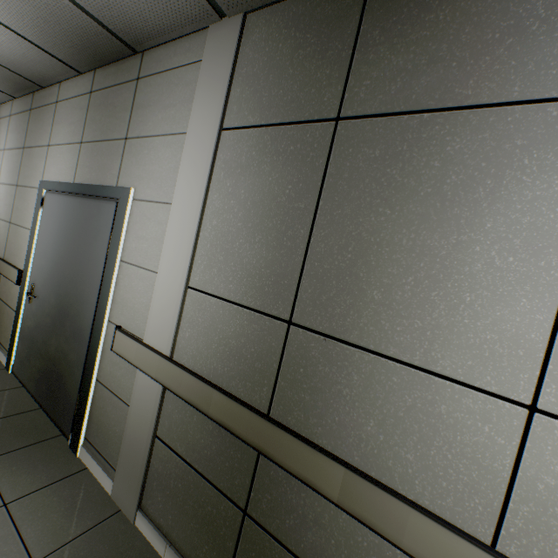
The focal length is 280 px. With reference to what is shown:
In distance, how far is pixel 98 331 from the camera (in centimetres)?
222

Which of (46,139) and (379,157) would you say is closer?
(379,157)

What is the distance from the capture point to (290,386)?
134 centimetres

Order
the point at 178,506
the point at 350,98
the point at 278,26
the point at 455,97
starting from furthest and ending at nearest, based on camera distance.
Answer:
the point at 178,506 > the point at 278,26 > the point at 350,98 > the point at 455,97

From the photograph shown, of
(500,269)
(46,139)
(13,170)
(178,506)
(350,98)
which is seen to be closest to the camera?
(500,269)

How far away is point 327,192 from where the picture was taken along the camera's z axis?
133 cm

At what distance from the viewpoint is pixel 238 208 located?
161 cm

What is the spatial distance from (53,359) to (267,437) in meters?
2.44

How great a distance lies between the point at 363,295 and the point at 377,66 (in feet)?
3.35

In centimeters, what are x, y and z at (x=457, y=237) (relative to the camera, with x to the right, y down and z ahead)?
(66, -15, 104)

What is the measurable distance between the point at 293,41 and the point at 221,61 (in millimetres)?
499

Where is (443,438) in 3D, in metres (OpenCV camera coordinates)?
(0.59, 0.58, 1.01)

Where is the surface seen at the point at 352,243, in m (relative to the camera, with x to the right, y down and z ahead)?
(0.33, -0.16, 1.24)

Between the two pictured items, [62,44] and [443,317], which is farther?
[62,44]

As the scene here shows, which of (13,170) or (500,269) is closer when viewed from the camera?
(500,269)

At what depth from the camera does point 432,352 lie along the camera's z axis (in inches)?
41.3

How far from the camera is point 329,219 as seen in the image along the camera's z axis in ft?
4.30

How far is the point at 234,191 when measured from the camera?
5.36 feet

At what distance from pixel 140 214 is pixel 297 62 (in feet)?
4.79

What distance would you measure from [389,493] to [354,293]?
0.76 meters

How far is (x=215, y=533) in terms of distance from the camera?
4.95ft

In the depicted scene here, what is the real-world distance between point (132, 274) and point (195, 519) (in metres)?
1.62

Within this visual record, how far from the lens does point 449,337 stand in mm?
1024
